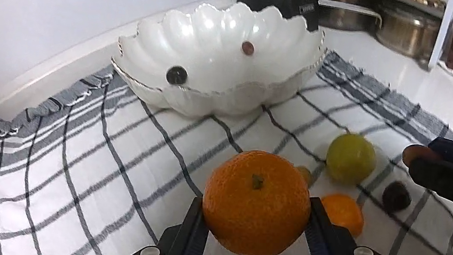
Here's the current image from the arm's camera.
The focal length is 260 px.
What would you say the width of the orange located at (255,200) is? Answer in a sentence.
For the orange located at (255,200), the width is 1.7 inches.

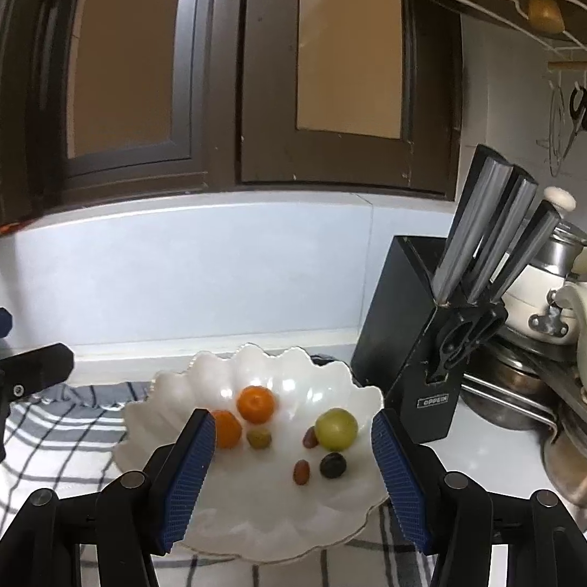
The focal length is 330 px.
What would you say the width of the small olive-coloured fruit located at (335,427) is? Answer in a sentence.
For the small olive-coloured fruit located at (335,427), the width is 1.8 inches.

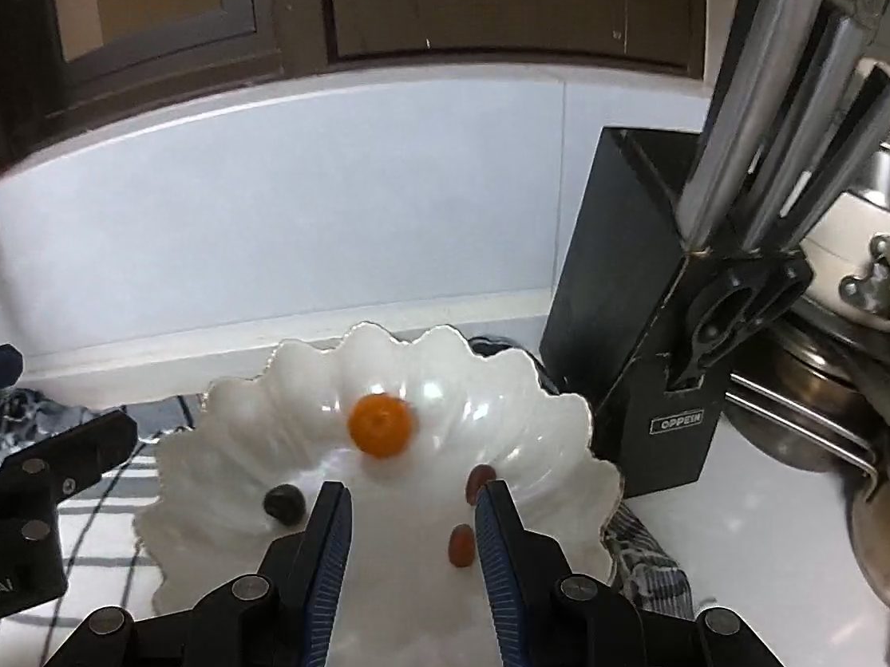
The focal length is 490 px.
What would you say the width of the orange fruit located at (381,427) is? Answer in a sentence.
For the orange fruit located at (381,427), the width is 1.8 inches.

